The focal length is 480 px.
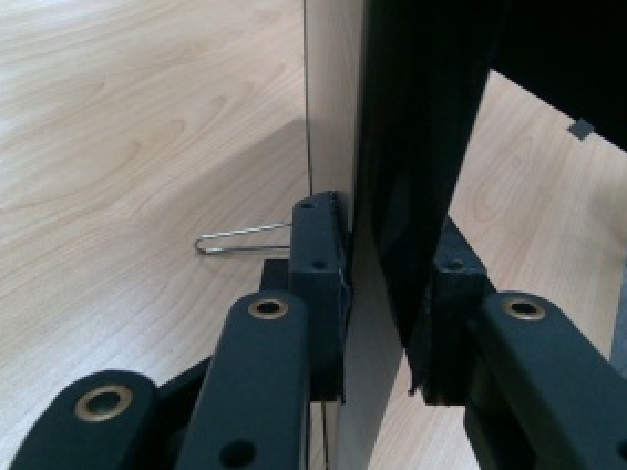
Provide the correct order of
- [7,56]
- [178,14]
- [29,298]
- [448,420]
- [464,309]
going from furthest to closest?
[178,14]
[7,56]
[448,420]
[29,298]
[464,309]

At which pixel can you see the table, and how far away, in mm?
[69,162], 304 mm

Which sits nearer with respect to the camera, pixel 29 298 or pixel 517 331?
pixel 517 331

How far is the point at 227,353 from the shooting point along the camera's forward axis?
65 mm

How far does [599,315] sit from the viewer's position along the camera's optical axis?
0.369 m

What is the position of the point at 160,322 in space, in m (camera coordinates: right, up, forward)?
(-0.082, -0.047, 0.258)

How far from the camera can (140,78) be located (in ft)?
1.233

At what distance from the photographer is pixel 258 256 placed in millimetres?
304

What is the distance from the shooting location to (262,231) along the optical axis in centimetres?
31.8

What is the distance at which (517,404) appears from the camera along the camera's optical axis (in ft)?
0.202

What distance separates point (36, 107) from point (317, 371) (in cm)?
32.7

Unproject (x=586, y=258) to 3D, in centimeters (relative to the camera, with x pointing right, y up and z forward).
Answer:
(23.2, -2.0, 40.7)

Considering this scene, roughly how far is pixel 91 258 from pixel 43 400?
0.080 metres

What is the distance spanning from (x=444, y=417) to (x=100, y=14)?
1.364 ft

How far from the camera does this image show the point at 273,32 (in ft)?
1.570

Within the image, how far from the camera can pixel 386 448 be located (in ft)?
0.832

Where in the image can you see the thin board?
[335,129]

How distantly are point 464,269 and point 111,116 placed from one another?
1.063ft

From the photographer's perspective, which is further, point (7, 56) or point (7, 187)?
point (7, 56)
